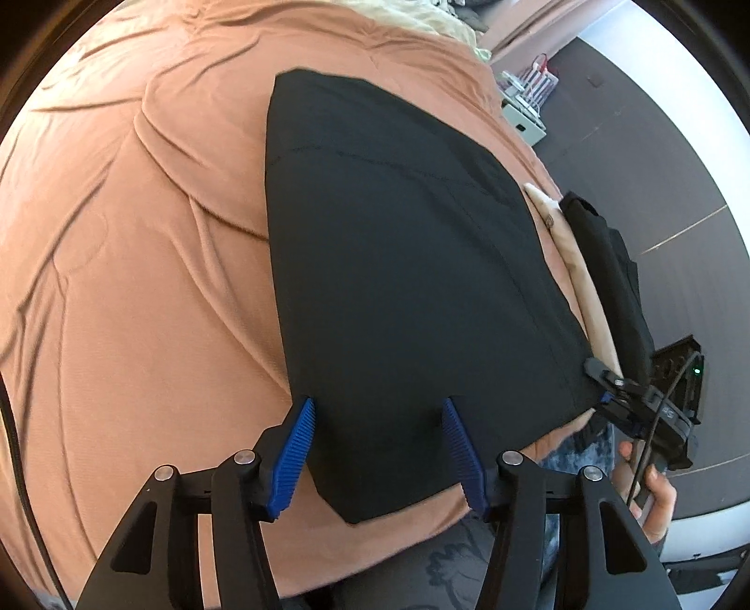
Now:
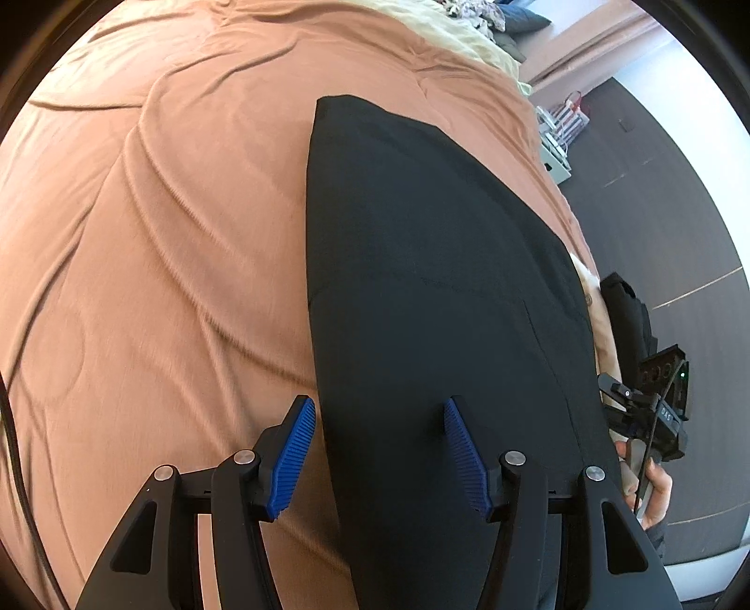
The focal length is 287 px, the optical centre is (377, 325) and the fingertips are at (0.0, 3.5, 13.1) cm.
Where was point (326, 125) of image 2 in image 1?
[282, 92]
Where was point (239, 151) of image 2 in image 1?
[218, 115]
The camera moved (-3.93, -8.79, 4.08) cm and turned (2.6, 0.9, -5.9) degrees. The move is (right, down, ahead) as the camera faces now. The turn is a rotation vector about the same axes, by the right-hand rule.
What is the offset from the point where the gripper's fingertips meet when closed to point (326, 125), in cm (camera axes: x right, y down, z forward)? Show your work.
Match in image 1: (282, 92)
Lens distortion: too large to triangulate
Depth ≈ 17.1 cm
Right of the camera ≈ -3.7 cm
Down from the camera ≈ -14.7 cm
Offset = (right, down, depth) - fingertips = (-3.7, -14.7, 17.1) - (0.0, 3.5, 13.1) = (-3.7, -18.2, 4.0) cm
If I closed now, would that point be between the fingertips? no
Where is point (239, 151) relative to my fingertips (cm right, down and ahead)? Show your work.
Match in image 1: (218, 115)
Lens distortion: too large to triangulate
Depth ≈ 15.9 cm
Right of the camera ≈ -9.8 cm
Down from the camera ≈ -12.3 cm
Offset = (right, down, depth) - fingertips = (-9.8, -12.3, 15.9) - (0.0, 3.5, 13.1) = (-9.8, -15.8, 2.8) cm
If I closed now, would that point be between the fingertips? no
